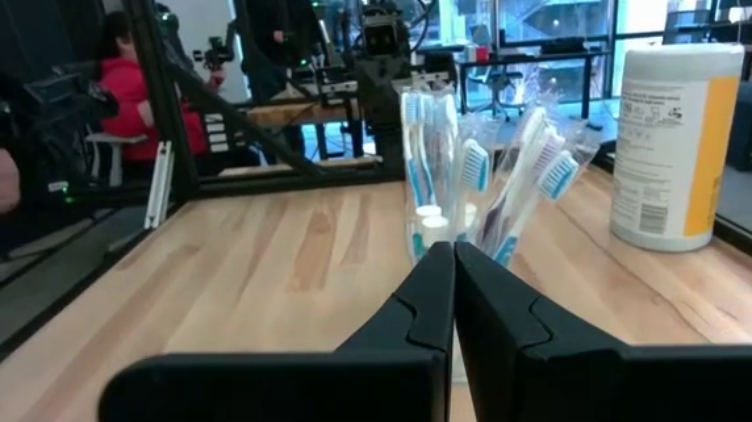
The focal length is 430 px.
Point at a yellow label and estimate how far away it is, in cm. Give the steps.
Location: (723, 88)
Endpoints: (696, 235), (724, 78)
Size in the image = sqrt((724 - 696)^2 + (235 - 78)^2) = 159 px
Physical size: about 16.1 cm
Depth = focal length * physical size / size in the image = 430 * 16.1 / 159 = 43.5 cm
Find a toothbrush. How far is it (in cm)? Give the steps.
Location: (559, 172)
Endpoints: (506, 234), (570, 153)
Size in the image = sqrt((570 - 506)^2 + (234 - 153)^2) = 103 px
Physical size: about 6.8 cm
Depth = focal length * physical size / size in the image = 430 * 6.8 / 103 = 28.4 cm
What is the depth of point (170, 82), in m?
0.674
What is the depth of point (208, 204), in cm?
71.7
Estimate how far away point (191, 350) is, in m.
0.367
